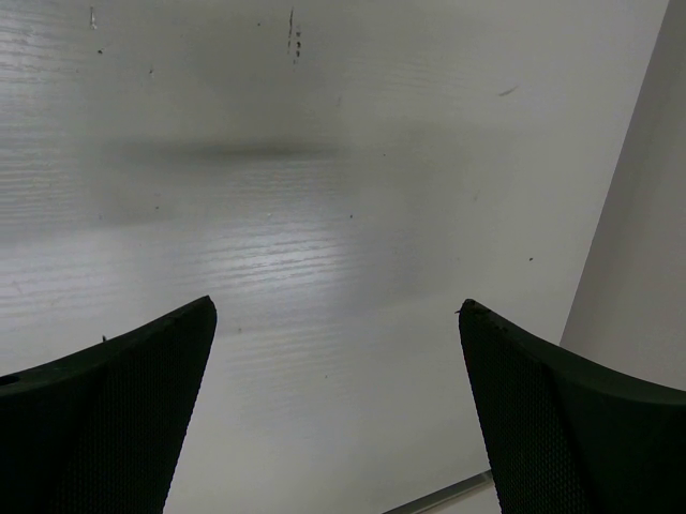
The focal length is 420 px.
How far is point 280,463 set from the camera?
0.860 ft

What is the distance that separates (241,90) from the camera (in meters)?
0.17

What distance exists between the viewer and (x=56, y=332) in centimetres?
17.5

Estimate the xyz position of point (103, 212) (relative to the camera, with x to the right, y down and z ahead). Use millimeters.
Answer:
(-99, -16, 165)

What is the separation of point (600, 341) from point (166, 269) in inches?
13.03

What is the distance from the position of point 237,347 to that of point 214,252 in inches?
2.17

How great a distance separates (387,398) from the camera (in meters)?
0.28

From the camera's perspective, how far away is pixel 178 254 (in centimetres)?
18.4

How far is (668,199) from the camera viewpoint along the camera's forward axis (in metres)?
0.28

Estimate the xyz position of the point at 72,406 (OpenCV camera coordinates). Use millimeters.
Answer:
(-50, 27, 74)

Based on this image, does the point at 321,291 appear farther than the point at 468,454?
No

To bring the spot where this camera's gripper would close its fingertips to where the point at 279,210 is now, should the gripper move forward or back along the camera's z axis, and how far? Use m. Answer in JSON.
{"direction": "forward", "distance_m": 0.047}

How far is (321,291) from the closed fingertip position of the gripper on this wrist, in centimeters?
7.6

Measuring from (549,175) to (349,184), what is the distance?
13.7 centimetres

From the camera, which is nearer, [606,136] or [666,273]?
[606,136]

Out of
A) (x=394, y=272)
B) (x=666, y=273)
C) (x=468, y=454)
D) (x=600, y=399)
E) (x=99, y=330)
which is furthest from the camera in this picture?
(x=468, y=454)

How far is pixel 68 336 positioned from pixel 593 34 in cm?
30.6

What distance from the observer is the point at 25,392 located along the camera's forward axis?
0.222 ft

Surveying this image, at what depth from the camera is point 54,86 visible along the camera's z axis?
14.3 centimetres

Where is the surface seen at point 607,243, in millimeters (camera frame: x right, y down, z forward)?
(193, -8, 315)

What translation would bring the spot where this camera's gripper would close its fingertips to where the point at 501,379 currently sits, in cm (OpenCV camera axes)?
(4.4, 1.3, -4.2)

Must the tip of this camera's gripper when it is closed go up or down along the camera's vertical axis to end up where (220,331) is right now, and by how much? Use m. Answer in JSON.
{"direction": "down", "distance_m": 0.019}

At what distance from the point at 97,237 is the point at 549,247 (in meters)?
0.27

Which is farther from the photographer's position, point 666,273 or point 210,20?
point 666,273

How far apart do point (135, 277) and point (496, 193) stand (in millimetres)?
197

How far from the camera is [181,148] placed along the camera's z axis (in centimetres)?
16.8

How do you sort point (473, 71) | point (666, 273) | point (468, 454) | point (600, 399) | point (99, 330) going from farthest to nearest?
point (468, 454), point (666, 273), point (473, 71), point (99, 330), point (600, 399)
